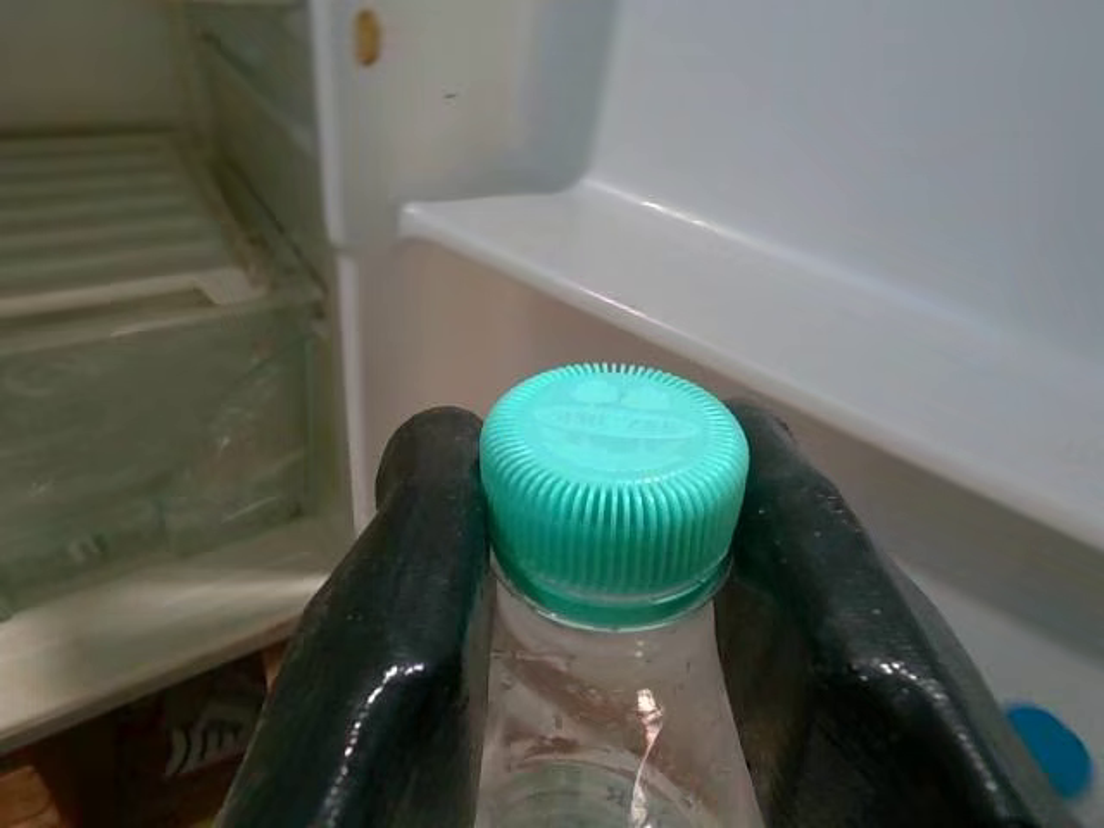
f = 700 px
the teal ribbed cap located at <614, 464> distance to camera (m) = 0.071
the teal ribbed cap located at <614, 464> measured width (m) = 0.027
